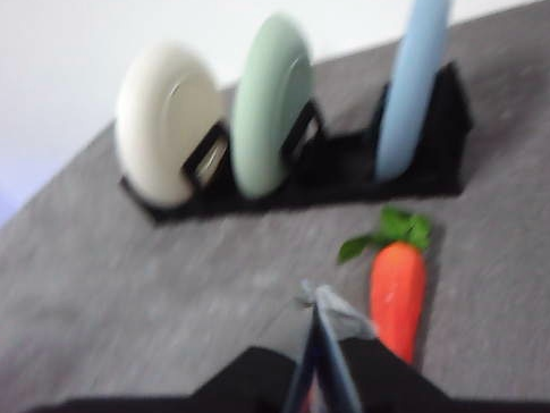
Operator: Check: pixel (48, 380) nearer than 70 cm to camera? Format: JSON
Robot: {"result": true}
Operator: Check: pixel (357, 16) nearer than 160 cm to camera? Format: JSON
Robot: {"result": true}
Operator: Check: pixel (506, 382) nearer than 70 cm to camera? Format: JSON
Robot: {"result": true}
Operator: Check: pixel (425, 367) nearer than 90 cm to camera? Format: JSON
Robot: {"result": true}
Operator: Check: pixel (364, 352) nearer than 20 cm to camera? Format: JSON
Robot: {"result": true}
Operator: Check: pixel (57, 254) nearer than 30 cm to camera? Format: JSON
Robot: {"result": false}
